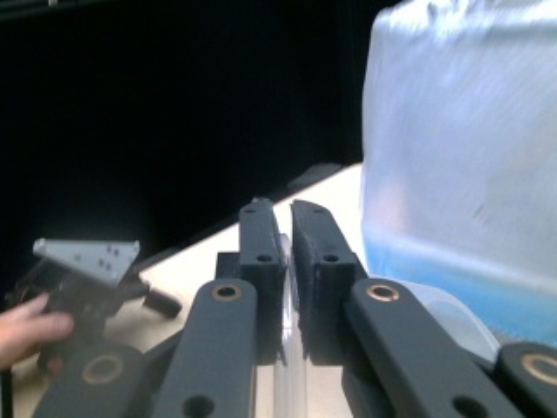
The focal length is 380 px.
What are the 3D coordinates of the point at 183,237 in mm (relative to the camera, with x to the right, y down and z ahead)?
(-349, 105, 1361)

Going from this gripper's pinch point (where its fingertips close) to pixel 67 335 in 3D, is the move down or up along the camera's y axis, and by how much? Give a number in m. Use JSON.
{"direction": "down", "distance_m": 0.100}

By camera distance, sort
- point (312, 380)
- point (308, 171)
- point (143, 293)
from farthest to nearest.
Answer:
point (308, 171) > point (143, 293) > point (312, 380)

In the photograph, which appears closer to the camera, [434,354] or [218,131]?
[434,354]

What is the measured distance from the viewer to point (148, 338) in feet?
1.329

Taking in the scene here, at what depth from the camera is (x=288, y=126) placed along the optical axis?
5.033ft

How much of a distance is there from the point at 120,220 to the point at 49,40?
547mm

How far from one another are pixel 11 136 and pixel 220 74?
66.7cm

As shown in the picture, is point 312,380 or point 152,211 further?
point 152,211

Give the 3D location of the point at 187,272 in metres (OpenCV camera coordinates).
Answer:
(-0.124, 0.086, 0.501)

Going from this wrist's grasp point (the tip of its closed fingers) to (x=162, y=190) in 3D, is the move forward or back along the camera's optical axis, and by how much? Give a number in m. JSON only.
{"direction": "forward", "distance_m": 1.146}

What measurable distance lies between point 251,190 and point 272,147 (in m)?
0.192

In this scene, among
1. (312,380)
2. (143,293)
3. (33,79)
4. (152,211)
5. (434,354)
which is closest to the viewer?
(434,354)

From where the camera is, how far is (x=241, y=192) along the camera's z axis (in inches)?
58.16

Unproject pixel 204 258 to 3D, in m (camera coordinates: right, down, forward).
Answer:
(-0.105, 0.070, 0.525)

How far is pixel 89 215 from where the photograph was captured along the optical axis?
3.679 ft

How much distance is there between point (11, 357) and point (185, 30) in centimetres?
110.0

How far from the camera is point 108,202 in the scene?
1.149 metres

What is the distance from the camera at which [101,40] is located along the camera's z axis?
1.013 meters

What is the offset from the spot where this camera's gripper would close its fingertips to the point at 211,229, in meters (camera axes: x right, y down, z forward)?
(-0.258, 0.068, 1.319)

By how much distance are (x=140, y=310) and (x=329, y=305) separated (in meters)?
0.420

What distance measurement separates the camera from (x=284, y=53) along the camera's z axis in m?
1.434

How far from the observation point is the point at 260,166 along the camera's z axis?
59.19 inches

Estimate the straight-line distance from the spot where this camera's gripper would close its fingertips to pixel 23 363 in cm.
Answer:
43.5

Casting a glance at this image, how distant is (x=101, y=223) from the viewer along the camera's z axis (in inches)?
45.41

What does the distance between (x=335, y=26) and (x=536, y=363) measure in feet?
5.422
